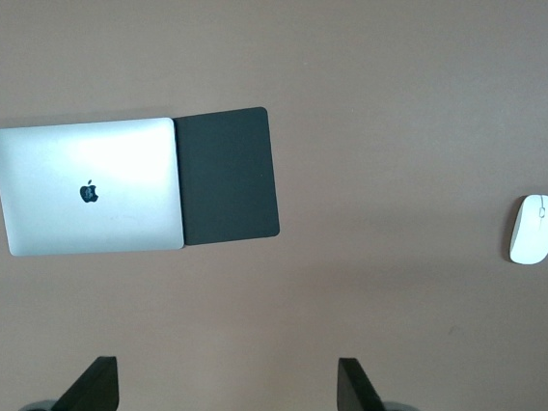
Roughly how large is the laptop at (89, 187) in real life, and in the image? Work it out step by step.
Actual size ≈ 30.2 cm
Edge pixels: (0, 194), (178, 182)
Size in the image = sqrt((178 - 0)^2 + (194 - 182)^2) = 178 px
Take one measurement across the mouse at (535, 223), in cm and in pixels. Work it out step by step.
Actual size ≈ 11.2 cm
Edge pixels: (527, 264), (542, 195)
Size in the image = sqrt((542 - 527)^2 + (264 - 195)^2) = 71 px
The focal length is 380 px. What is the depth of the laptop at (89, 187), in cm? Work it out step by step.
Depth = focal length * actual size / size in the image = 380 * 30.2 / 178 = 64.5 cm
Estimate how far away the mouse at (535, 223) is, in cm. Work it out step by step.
Depth = focal length * actual size / size in the image = 380 * 11.2 / 71 = 59.9 cm
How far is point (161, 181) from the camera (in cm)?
60.1
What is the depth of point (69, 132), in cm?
59.5
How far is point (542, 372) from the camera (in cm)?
65.0
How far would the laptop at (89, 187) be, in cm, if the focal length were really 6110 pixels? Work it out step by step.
Depth = focal length * actual size / size in the image = 6110 * 30.2 / 178 = 1036.6 cm
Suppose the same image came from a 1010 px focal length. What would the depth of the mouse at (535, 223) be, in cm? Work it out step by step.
Depth = focal length * actual size / size in the image = 1010 * 11.2 / 71 = 159.3 cm
